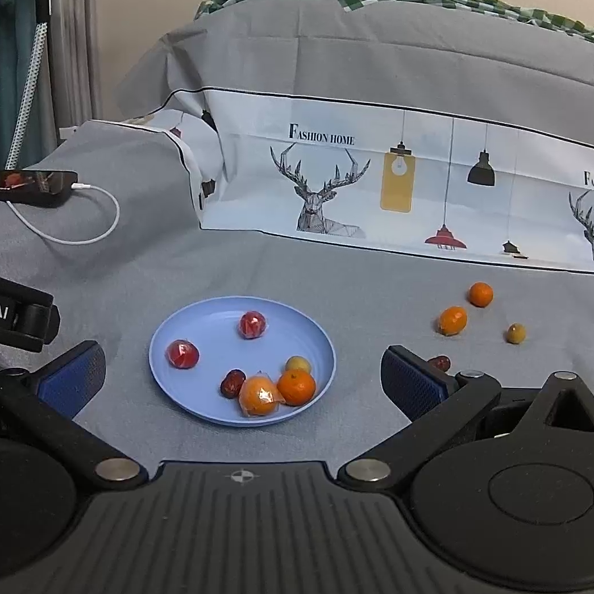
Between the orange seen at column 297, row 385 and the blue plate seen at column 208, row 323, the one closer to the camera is the orange.
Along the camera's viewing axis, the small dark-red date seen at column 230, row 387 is 40.8 cm out.
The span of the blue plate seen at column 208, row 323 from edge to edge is 19.8 cm.
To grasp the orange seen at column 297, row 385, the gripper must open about 3.5 cm.
